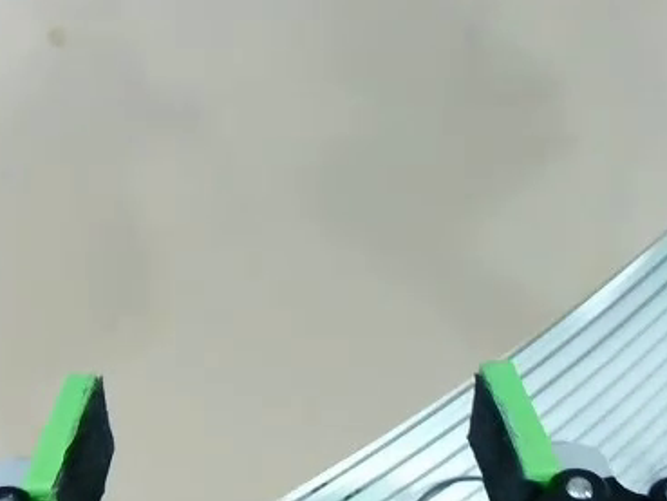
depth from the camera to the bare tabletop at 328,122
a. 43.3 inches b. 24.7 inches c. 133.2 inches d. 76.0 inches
b.
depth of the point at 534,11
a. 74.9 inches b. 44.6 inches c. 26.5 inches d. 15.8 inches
c.
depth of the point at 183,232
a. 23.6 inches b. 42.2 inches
a.
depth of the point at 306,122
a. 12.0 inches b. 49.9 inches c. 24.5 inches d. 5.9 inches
c.
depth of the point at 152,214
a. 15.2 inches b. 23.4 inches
b.
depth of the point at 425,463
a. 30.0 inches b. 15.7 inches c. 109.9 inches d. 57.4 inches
a.
